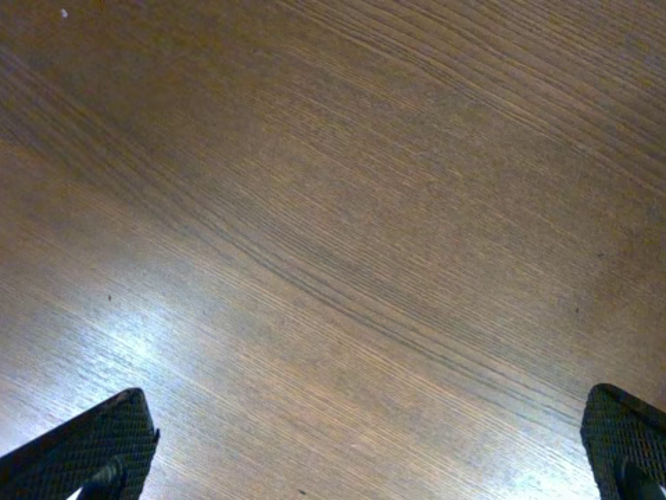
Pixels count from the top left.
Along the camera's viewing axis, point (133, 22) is 0.318 m out.
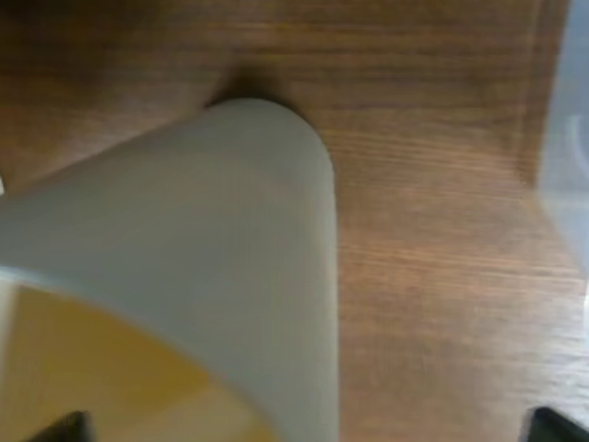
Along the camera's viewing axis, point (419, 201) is 0.222 m out.
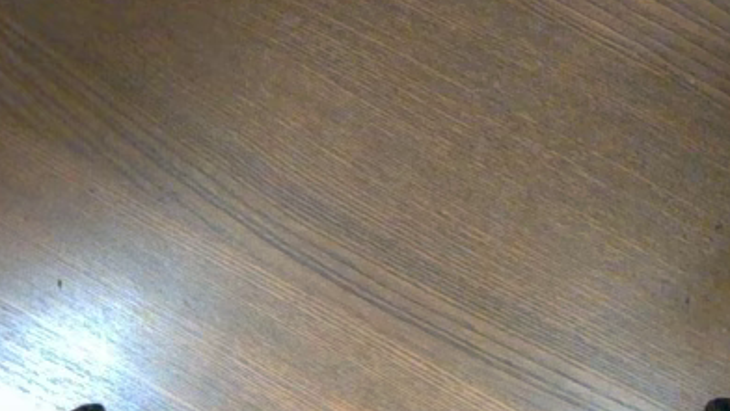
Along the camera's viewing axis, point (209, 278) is 0.334 m out.
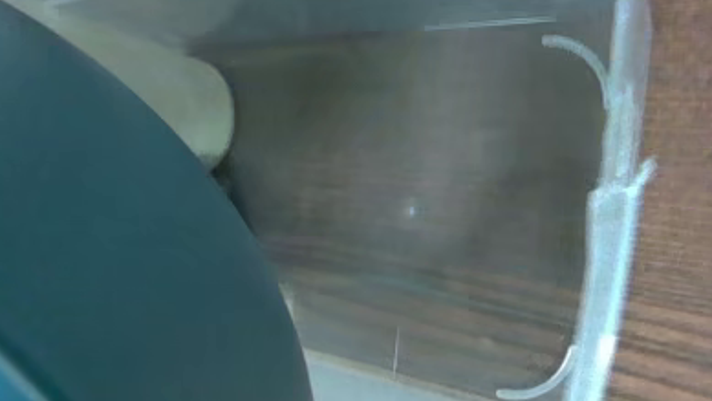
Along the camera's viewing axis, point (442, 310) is 0.266 m out.
